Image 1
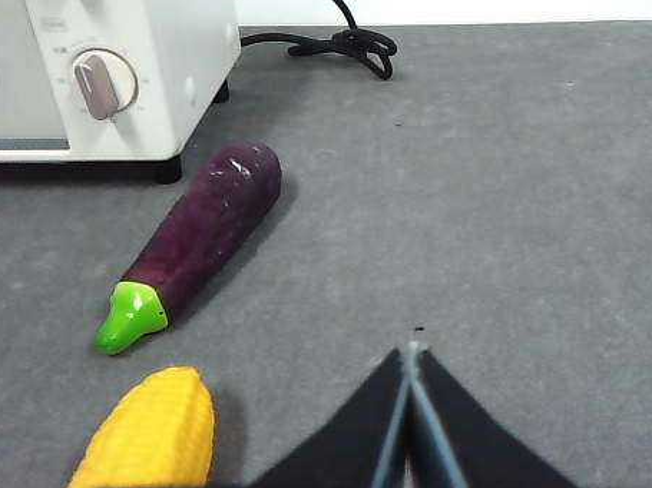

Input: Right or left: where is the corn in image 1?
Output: left
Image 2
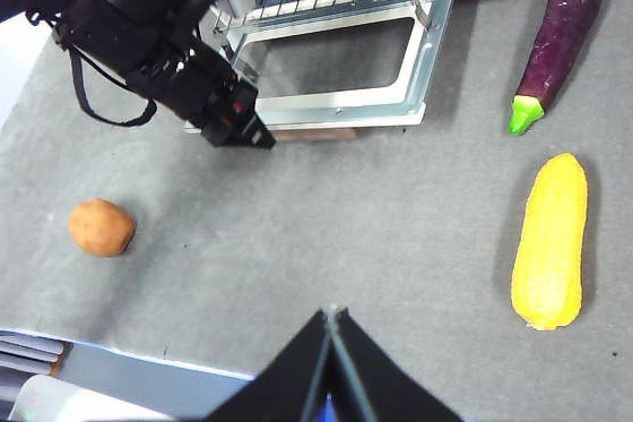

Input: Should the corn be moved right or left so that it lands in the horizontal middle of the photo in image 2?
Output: left
